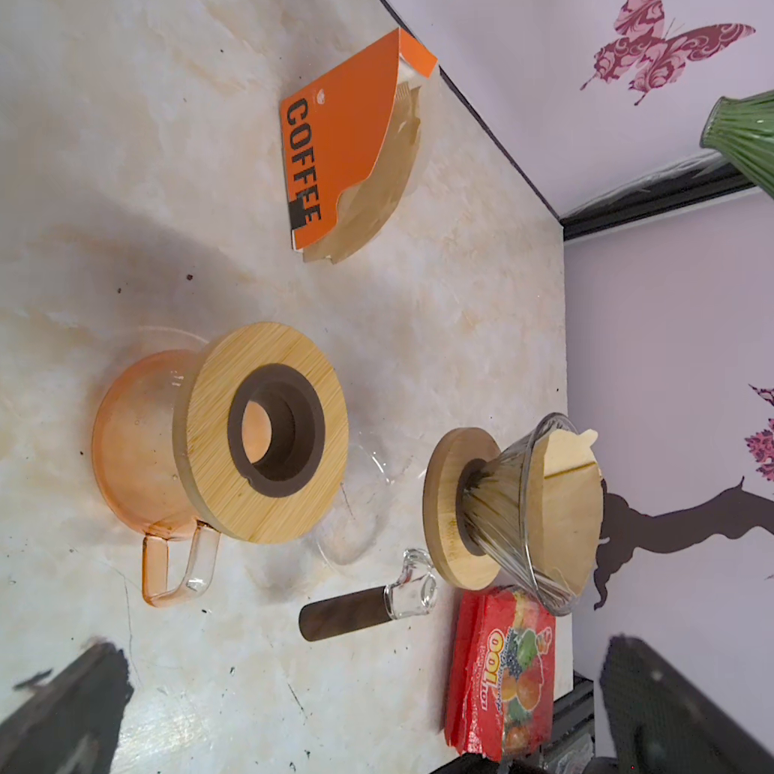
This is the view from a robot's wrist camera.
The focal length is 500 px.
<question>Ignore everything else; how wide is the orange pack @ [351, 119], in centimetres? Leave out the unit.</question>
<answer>10.7</answer>
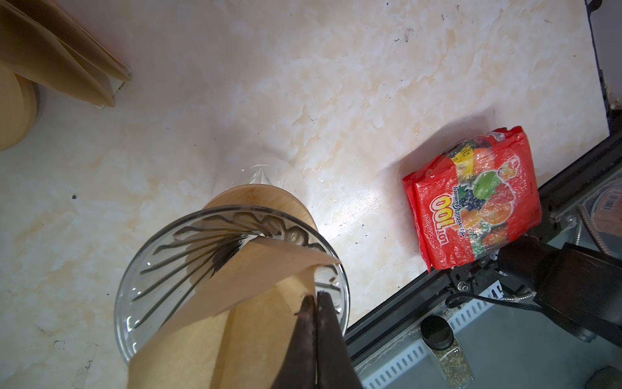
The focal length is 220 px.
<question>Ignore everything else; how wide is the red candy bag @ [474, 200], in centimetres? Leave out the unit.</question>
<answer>16.0</answer>
